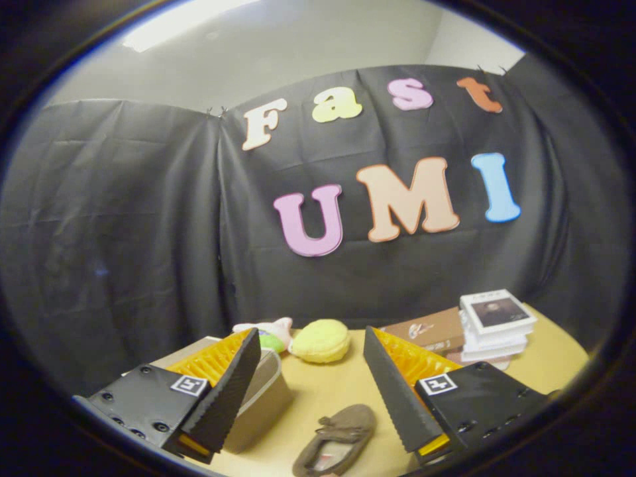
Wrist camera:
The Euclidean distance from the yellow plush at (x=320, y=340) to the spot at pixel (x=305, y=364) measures 10.1 cm.
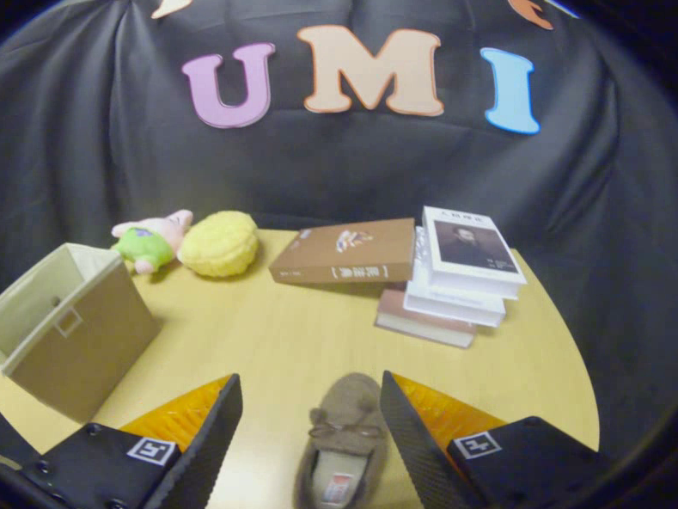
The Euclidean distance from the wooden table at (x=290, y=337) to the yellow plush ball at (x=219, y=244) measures 24.1 cm.
